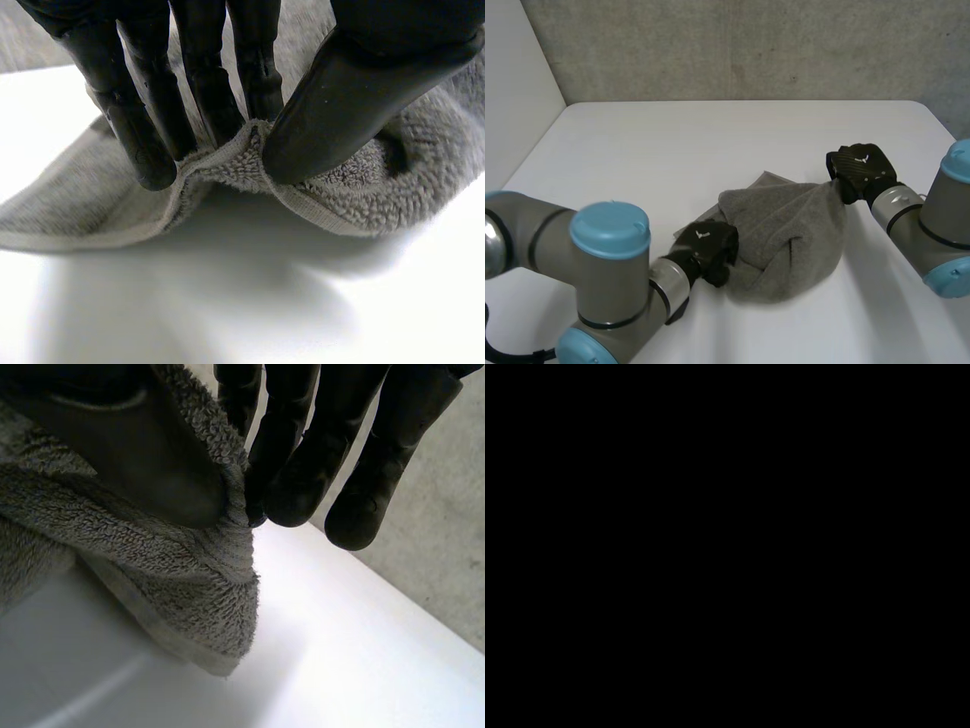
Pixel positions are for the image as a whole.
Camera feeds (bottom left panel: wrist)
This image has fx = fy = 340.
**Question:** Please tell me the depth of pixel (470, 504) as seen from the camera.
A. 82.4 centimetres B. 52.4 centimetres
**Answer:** B. 52.4 centimetres

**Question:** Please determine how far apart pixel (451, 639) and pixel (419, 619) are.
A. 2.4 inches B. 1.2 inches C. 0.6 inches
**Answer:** A. 2.4 inches

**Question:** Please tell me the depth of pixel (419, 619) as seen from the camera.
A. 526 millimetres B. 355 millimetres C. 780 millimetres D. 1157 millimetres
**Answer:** A. 526 millimetres

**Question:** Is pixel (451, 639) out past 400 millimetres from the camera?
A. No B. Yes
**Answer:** B. Yes

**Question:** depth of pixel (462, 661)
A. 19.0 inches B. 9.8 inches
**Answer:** A. 19.0 inches

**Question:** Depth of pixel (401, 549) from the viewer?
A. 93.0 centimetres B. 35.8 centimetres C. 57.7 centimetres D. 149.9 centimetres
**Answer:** C. 57.7 centimetres

